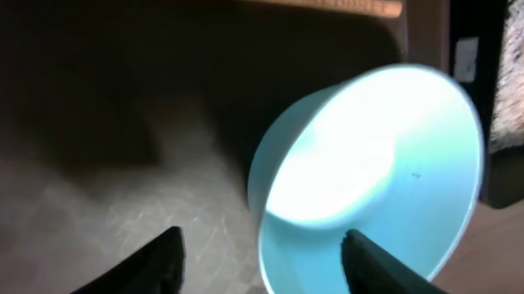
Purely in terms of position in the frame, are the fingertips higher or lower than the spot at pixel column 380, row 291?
Higher

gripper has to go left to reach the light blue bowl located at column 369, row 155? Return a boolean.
False

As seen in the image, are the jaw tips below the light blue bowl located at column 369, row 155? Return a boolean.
True

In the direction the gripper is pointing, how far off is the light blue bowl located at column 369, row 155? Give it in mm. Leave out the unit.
64

